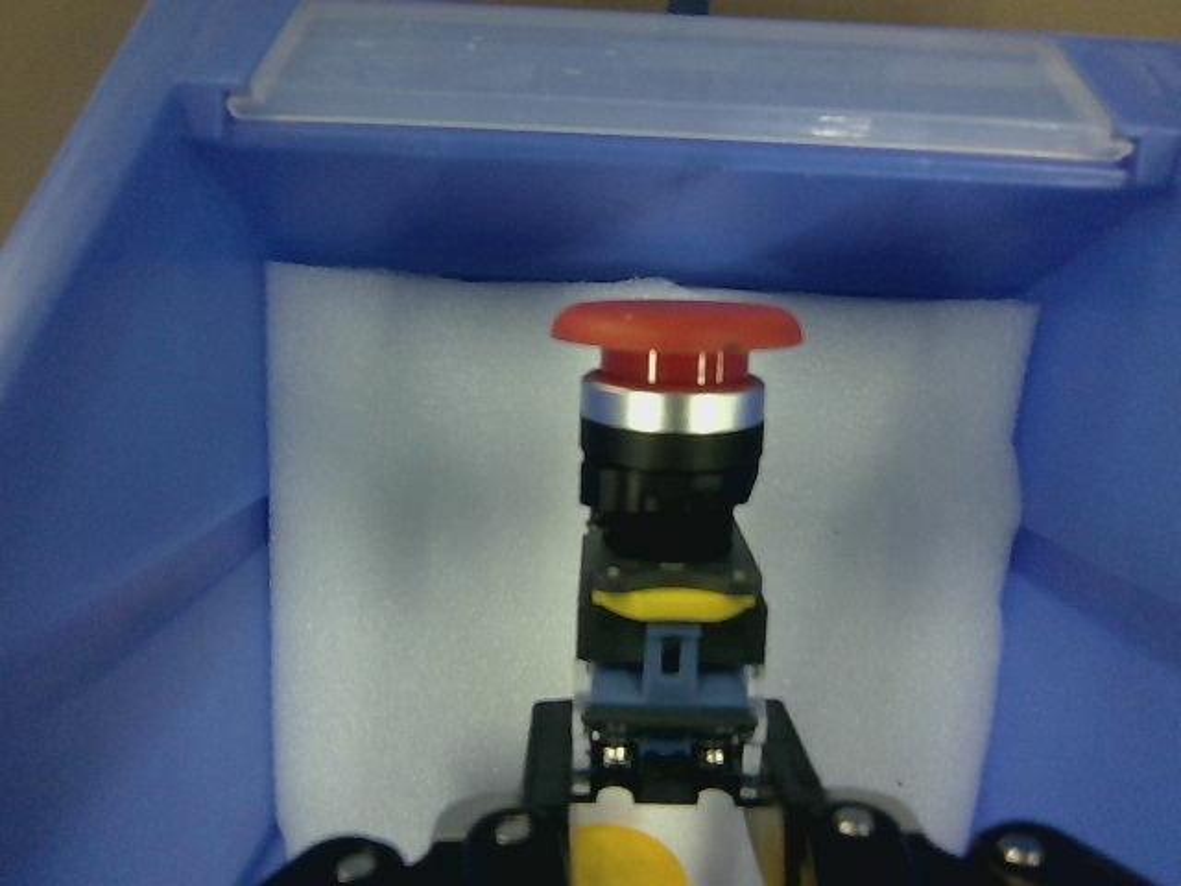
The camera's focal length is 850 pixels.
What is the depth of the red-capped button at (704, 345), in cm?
13.3
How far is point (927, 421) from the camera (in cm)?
20.3
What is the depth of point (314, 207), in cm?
17.0
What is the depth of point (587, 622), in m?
0.134
